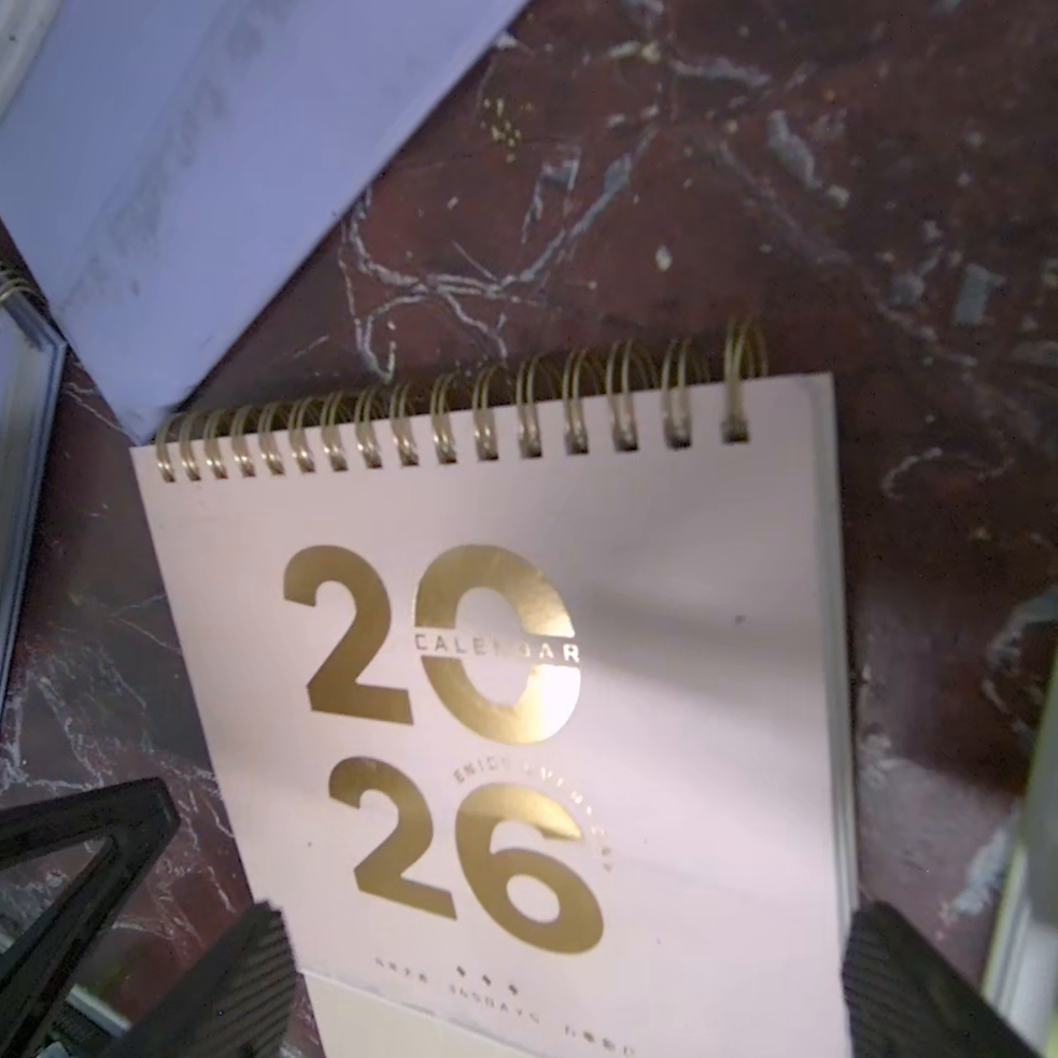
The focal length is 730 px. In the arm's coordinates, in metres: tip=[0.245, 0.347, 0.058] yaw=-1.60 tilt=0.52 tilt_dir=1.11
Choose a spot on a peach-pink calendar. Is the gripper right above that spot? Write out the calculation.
Peach-pink calendar: pixel (664, 675)
Spot straight below the gripper: (661, 794)
Gap right in the picture ≈ 0.000 m
Gap up in the picture ≈ 0.021 m
Picture right, in the arm's axes = (cos(yaw), sin(yaw)) = (cos(-1.60), sin(-1.60)) = (-0.029, -1.000)
Picture up, in the arm's axes = (-sin(yaw), cos(yaw)) = (1.000, -0.029)
Move = gap right × picture right + gap up × picture up = 0.000 × (-0.029, -1.000) + 0.021 × (1.000, -0.029) = (0.021, -0.001) m
New position = tip + move = (0.245, 0.347) + (0.021, -0.001) = (0.266, 0.346) m
Length of the move = √(0.021² + (-0.001)²) = 0.021 m
Lined up (within 0.02 m)? 0.021 ≥ 0.02, so no
